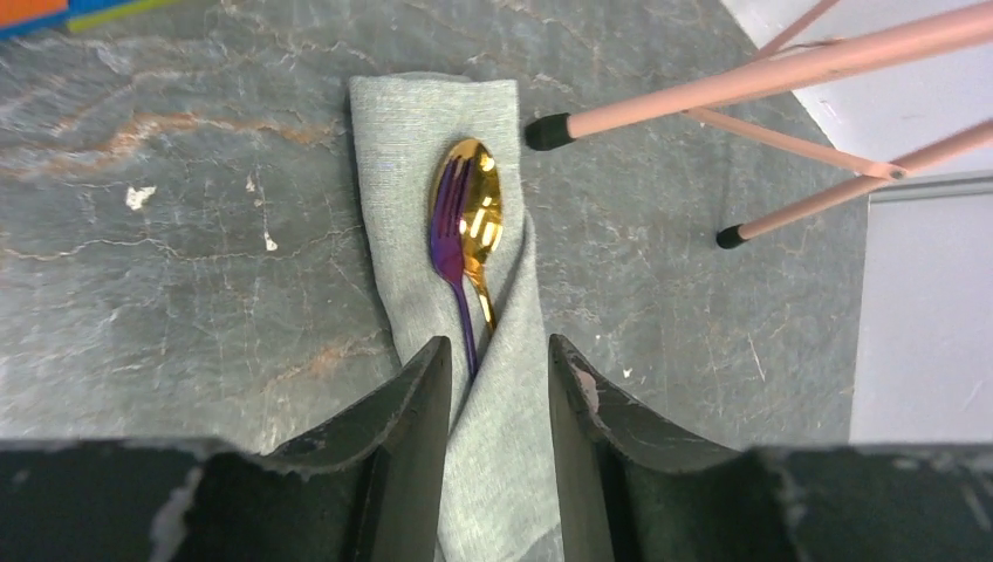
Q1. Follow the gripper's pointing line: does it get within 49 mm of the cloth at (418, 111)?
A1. Yep

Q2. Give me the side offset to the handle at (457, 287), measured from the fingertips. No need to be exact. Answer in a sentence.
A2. My estimate is 21 mm left.

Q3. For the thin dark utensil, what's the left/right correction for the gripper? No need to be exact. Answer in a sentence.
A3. That's 21 mm left.

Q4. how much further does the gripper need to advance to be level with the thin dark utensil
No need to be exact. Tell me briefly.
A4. Around 106 mm to go.

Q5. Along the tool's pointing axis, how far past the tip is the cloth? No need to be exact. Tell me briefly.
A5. The cloth: 117 mm.

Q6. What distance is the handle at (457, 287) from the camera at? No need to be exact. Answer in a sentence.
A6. The depth is 253 mm.

